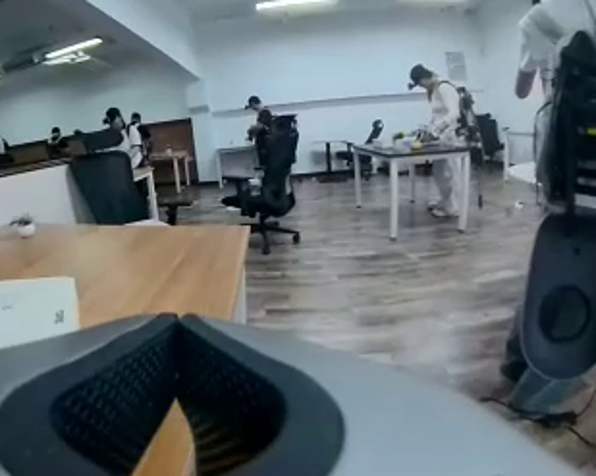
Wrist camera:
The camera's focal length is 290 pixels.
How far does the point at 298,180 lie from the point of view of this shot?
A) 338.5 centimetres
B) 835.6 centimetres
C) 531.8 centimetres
C) 531.8 centimetres
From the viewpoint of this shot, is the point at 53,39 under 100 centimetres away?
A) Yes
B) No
B) No
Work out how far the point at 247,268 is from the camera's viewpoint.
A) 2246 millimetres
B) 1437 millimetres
A) 2246 millimetres
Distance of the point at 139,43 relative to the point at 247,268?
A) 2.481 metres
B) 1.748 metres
A) 2.481 metres
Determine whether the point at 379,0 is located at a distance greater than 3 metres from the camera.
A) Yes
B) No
A) Yes
